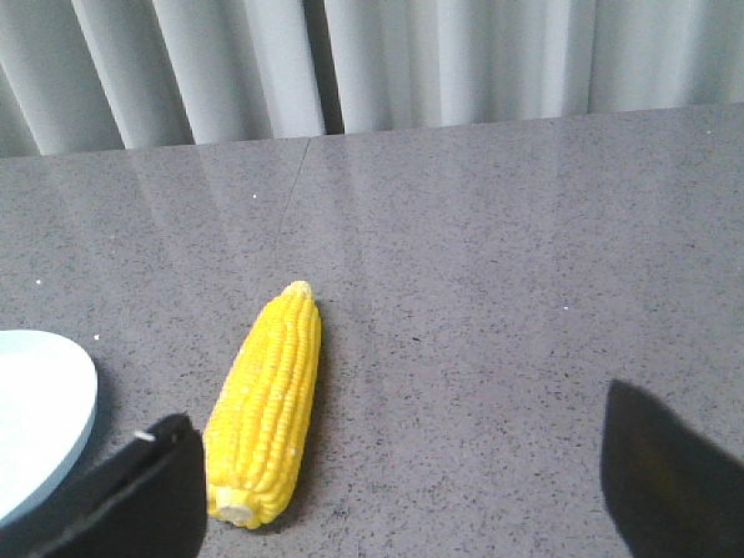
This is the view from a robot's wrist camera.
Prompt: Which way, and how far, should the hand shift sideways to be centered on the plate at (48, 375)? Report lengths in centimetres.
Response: left 23.2 centimetres

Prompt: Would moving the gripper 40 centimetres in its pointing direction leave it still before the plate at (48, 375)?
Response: nope

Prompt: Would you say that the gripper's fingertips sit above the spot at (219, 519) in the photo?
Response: yep

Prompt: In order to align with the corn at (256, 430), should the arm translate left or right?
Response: left

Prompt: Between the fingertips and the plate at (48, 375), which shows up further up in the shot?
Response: the plate at (48, 375)

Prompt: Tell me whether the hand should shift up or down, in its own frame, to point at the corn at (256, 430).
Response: down

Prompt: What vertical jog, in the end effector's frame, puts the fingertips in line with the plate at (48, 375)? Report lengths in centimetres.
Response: down 12.7 centimetres

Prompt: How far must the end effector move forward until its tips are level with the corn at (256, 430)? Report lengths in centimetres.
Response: approximately 16.1 centimetres

